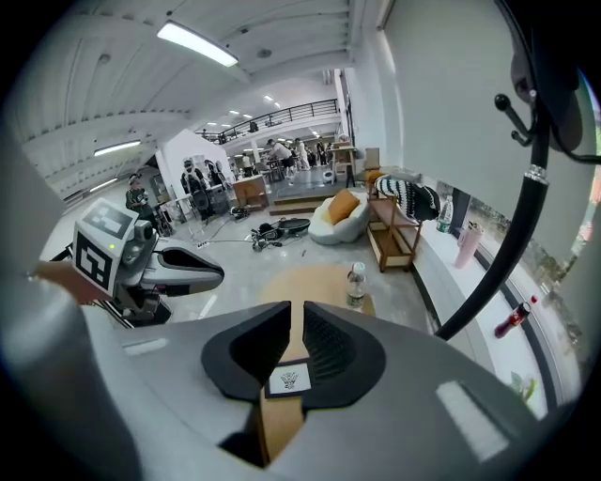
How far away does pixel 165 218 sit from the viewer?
3894 mm

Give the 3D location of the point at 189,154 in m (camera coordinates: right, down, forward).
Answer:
(-4.136, -3.075, 4.168)

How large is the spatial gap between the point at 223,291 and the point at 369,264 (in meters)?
1.474

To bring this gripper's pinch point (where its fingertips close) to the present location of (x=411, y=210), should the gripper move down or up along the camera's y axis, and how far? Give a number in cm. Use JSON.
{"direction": "up", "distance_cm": 21.7}

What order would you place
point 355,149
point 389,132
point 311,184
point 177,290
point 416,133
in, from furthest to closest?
point 311,184
point 355,149
point 389,132
point 416,133
point 177,290

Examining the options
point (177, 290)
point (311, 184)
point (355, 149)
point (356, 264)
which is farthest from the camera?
point (311, 184)

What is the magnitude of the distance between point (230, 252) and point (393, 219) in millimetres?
1982

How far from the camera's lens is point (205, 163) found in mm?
4918

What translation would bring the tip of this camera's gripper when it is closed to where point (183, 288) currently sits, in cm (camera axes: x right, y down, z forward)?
(-13.1, 1.0, 3.1)

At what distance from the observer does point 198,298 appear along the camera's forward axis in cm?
125.6

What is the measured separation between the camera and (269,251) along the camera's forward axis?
179.3cm

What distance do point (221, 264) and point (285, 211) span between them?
5.103ft

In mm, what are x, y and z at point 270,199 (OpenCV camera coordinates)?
(-676, -879, 3355)

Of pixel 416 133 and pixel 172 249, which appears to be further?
pixel 416 133

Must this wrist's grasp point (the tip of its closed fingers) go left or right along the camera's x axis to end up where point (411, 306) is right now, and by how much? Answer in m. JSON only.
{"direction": "right", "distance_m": 0.844}

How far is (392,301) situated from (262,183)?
3.308 m

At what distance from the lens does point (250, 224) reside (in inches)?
107.08

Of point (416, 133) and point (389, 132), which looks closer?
point (416, 133)

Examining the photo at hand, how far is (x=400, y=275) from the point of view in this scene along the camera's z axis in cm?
109.2

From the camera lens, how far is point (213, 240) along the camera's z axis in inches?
94.33

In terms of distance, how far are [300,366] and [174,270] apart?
0.448m

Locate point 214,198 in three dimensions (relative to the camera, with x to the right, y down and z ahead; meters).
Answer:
(-2.395, -1.061, 3.655)

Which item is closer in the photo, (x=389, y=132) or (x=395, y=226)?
(x=395, y=226)

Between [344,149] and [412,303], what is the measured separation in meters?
2.979

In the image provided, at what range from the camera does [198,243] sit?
94.41 inches

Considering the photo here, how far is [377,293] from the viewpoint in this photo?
1.014 m

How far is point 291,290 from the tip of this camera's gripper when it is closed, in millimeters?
565
